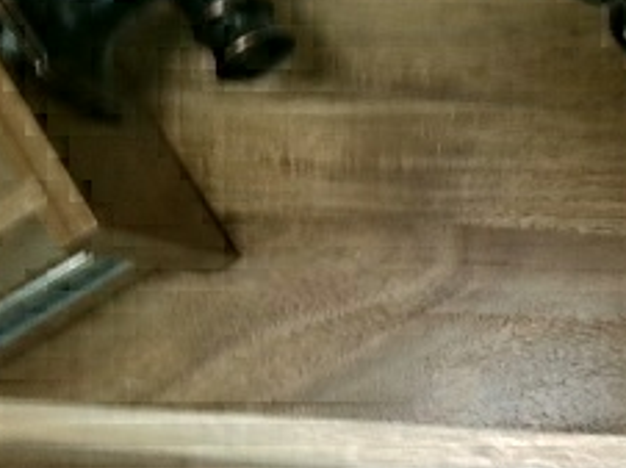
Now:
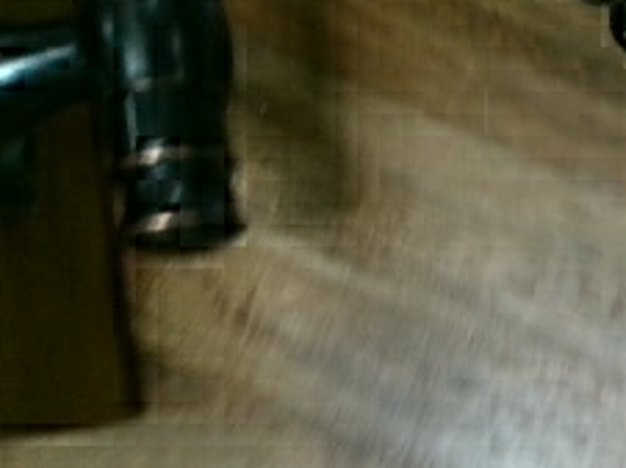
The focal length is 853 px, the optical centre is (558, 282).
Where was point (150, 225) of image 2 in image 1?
[235, 48]
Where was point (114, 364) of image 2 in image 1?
[210, 220]
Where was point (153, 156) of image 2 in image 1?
[219, 6]
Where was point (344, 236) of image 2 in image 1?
[335, 82]
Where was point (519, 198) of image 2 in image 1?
[445, 11]
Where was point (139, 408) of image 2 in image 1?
[236, 254]
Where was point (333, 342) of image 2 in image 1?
[356, 155]
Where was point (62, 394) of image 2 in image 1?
[193, 228]
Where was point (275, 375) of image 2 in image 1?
[324, 192]
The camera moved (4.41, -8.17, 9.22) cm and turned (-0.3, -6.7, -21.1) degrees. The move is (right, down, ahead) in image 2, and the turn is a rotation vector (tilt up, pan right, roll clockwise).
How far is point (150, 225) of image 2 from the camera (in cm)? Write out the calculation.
Match in image 1: (235, 48)
Lens distortion: small
Without the rotation = (235, 48) rotated by (0.3, 6.7, 21.1) degrees = (444, -30)
Shift in x = 444 - 150 = 294 px
Pixels from centre = 444 - 558 = -114 px
Depth = (focal length × move right - pixels from centre × move ahead) / shift = (853 × 4.41 - (-114) × 9.22) / 294 = (3761.73 - (-1051.08)) / 294 = 4812.81 / 294 = 16.4 cm
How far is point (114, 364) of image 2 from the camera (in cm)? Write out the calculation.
Match in image 1: (210, 220)
Lens distortion: small
Without the rotation = (210, 220) rotated by (0.3, 6.7, 21.1) degrees = (363, 119)
Shift in x = 363 - 114 = 249 px
Pixels from centre = 363 - 558 = -195 px
Depth = (focal length × move right - pixels from centre × move ahead) / shift = (853 × 4.41 - (-195) × 9.22) / 249 = (3761.73 - (-1797.9)) / 249 = 5559.63 / 249 = 22.3 cm
